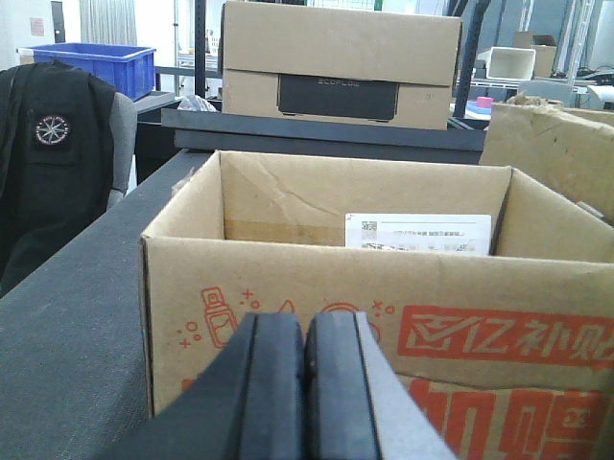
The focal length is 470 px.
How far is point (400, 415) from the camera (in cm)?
7.1
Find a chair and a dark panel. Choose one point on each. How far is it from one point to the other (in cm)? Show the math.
Chair: pixel (52, 153), depth ~ 104.6 cm
Dark panel: pixel (338, 98), depth ~ 97.2 cm
Difference across the image ~ 63.2 cm
Depth difference = 104.6 - 97.2 = 7.4 cm
Total distance = sqrt(difference across the image**2 + depth difference**2) = sqrt(63.2**2 + 7.4**2) = 63.6 cm
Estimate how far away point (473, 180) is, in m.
0.34
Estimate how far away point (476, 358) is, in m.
0.21
